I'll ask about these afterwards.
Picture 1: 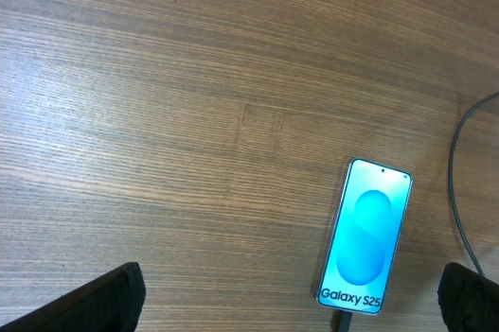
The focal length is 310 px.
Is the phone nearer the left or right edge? Right.
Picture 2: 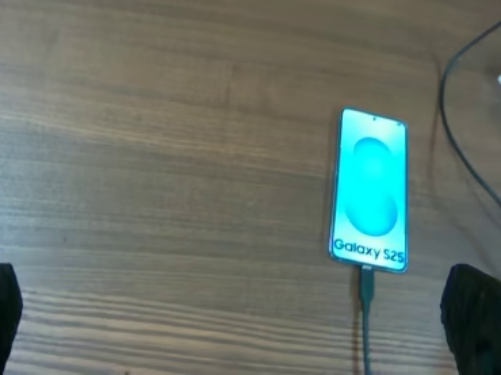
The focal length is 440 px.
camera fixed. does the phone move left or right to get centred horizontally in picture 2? Left.
